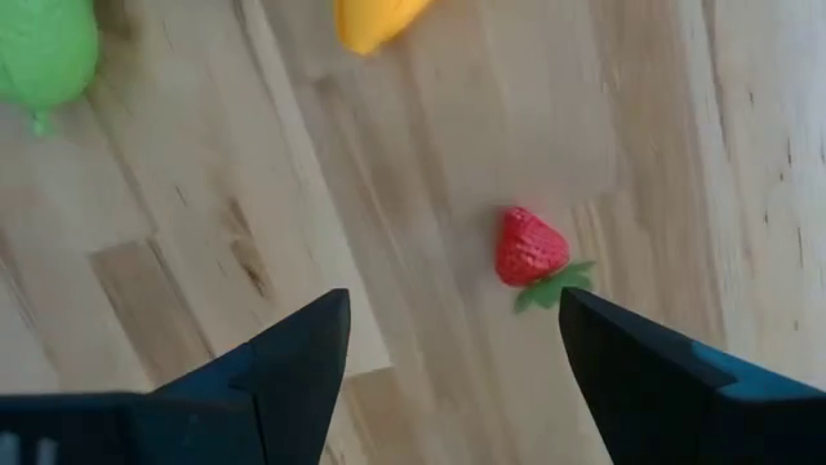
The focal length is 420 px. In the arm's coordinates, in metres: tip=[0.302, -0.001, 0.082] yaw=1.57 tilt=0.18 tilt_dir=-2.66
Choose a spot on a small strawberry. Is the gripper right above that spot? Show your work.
Small strawberry: at (532, 251)
Where the gripper would land: (458, 233)
Gap right in the picture ≈ 0.033 m
Gap up in the picture ≈ -0.005 m
Picture right, in the arm's axes = (cos(yaw), sin(yaw)) = (cos(1.57), sin(1.57)) = (0.001, 1.000)
Picture up, in the arm's axes = (-sin(yaw), cos(yaw)) = (-1.000, 0.001)
Move = gap right × picture right + gap up × picture up = 0.033 × (0.001, 1.000) + (-0.005) × (-1.000, 0.001) = (0.005, 0.033) m
Goal = tip + move = (0.302, -0.001) + (0.005, 0.033) = (0.307, 0.032) m
Distance to move = √(0.005² + 0.033²) = 0.033 m
Lined up (within 0.02 m)? 0.033 ≥ 0.02, so no
